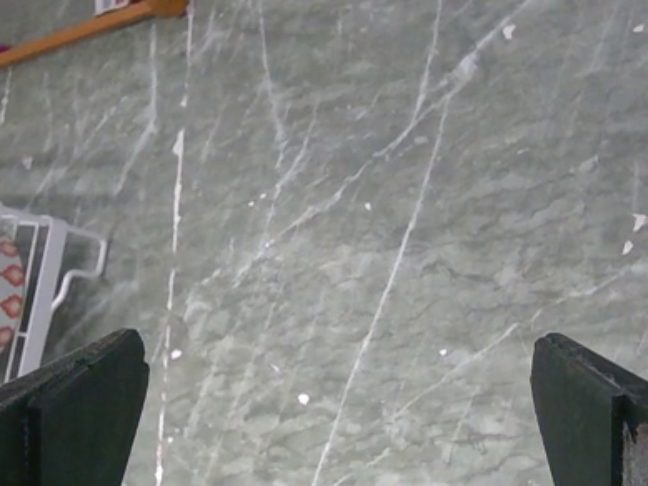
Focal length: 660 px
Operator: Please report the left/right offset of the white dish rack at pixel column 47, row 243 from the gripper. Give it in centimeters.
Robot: Best guess: 22.5 centimeters to the left.
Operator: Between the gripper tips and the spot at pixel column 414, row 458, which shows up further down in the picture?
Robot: The spot at pixel column 414, row 458 is further down in the picture.
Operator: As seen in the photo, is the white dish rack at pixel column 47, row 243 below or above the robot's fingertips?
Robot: The white dish rack at pixel column 47, row 243 appears above the robot's fingertips in the photo.
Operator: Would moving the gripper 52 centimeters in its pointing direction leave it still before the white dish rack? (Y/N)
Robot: N
